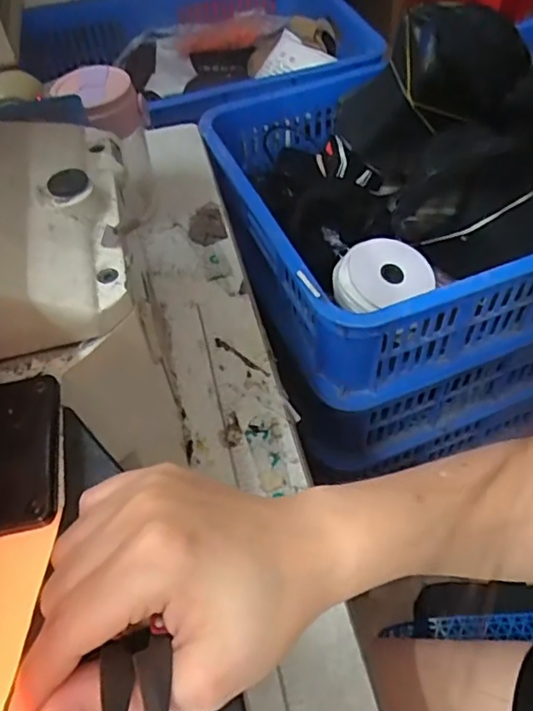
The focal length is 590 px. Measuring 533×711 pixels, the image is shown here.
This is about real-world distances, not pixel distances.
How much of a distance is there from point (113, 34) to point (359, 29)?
0.441m

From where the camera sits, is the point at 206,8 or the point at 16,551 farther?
the point at 206,8

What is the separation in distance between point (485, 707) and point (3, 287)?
1.491ft

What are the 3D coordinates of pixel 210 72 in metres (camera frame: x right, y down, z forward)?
(-0.100, -0.501, 1.022)

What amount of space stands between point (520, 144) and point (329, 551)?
0.544m

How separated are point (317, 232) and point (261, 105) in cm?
18.2

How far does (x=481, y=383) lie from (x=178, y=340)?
39.8 centimetres

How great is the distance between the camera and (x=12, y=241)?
310 mm

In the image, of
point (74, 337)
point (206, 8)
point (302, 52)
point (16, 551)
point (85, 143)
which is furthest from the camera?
point (206, 8)

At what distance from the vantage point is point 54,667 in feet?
0.640

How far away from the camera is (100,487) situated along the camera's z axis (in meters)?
0.240

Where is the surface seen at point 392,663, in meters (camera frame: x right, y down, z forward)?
(0.099, 0.241, 0.481)

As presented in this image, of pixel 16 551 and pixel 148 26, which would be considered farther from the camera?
pixel 148 26

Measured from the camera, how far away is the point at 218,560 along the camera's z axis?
205mm

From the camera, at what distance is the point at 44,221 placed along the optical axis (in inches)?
13.04

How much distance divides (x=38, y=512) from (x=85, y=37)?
97.3 centimetres

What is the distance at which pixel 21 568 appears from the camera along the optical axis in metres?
0.247

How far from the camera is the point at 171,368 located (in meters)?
0.524

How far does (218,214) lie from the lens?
0.634 meters

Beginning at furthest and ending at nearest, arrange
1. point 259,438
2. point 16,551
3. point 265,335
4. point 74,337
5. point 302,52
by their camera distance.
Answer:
1. point 302,52
2. point 265,335
3. point 259,438
4. point 74,337
5. point 16,551

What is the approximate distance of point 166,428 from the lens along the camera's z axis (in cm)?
49.3

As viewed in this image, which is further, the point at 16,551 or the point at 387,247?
the point at 387,247

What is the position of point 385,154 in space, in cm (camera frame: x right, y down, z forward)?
(14.5, -24.6, 71.4)
